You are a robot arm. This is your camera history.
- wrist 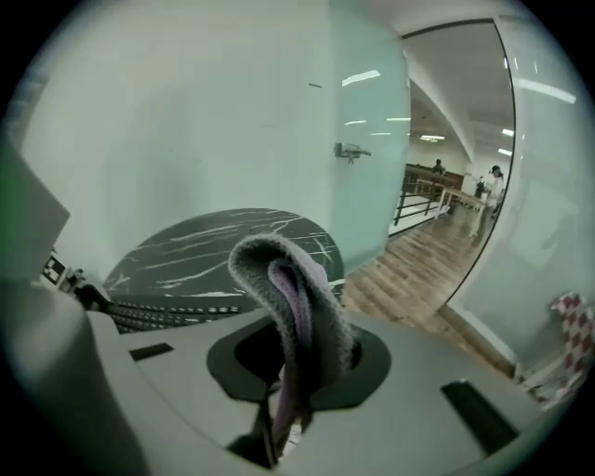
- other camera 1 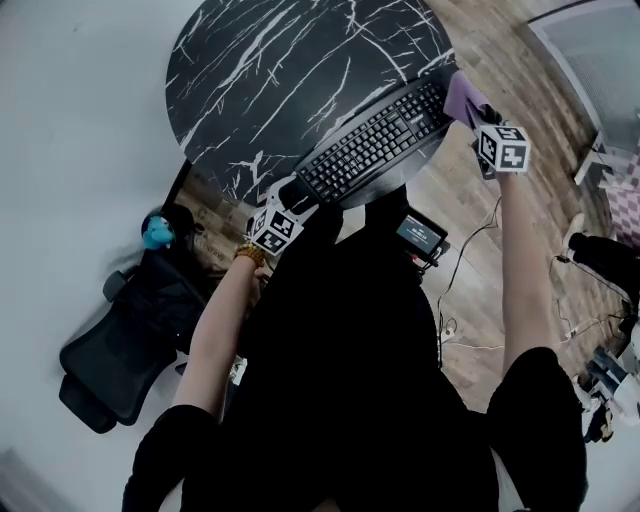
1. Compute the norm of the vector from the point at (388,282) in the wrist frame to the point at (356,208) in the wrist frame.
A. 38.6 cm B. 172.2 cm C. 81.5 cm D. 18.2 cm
C
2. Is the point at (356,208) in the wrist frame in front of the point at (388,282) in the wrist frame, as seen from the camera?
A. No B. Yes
B
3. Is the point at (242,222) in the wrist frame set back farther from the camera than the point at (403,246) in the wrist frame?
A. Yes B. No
B
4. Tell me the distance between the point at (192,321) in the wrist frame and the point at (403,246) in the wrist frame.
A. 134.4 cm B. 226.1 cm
B
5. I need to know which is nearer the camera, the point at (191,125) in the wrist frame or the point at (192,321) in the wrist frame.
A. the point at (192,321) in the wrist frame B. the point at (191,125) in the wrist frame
A
